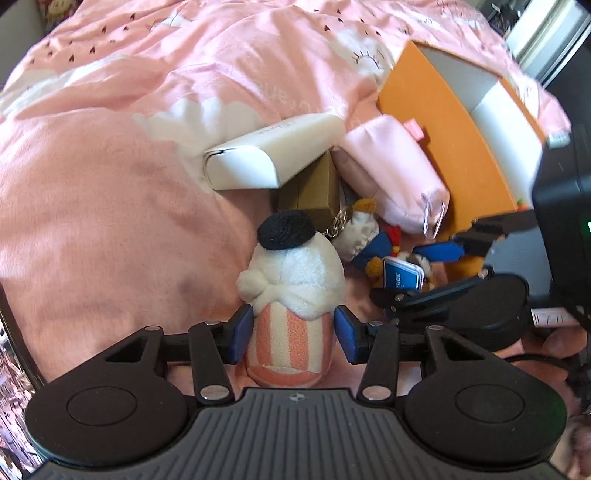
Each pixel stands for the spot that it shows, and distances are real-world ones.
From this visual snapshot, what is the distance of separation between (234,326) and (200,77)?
0.861ft

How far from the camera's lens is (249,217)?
0.207m

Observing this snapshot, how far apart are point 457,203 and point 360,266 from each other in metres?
0.126

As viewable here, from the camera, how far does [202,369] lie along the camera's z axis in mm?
71

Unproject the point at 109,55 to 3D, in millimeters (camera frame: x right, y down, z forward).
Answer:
(-295, -302, 279)

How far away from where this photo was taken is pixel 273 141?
18.1 cm

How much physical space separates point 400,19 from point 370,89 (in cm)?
45.0

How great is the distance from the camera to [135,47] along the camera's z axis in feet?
0.967

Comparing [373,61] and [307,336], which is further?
[373,61]

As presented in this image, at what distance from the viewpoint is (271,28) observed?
11.70 inches

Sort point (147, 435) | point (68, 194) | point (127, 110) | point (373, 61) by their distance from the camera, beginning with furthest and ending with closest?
point (373, 61) > point (127, 110) > point (68, 194) > point (147, 435)

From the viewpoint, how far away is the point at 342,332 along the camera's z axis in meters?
0.131

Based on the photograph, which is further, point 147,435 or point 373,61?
point 373,61

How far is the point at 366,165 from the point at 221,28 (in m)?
0.300

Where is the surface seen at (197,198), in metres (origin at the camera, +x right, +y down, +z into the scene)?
(-0.064, -0.031, 0.171)

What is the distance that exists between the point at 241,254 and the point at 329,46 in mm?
351

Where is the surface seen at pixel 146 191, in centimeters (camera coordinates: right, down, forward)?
(-8.8, -3.2, 14.4)

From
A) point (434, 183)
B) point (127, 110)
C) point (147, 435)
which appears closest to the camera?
point (147, 435)

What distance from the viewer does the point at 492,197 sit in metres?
0.201

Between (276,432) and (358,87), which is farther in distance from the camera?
(358,87)

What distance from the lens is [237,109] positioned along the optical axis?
0.766 feet

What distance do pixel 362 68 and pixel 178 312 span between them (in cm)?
43.2

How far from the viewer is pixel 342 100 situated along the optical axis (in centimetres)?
30.7
